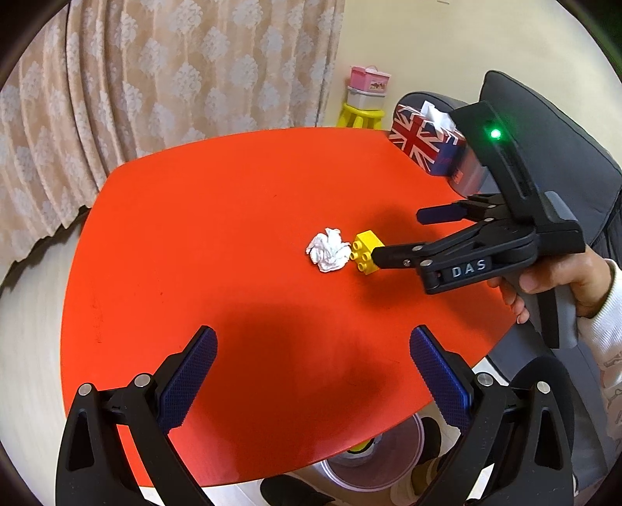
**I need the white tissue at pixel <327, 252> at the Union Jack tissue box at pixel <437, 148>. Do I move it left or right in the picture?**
right

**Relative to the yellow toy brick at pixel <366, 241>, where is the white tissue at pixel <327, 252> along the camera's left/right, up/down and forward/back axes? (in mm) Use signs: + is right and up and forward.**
[-39, -11, -9]

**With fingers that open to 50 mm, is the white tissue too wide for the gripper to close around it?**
no

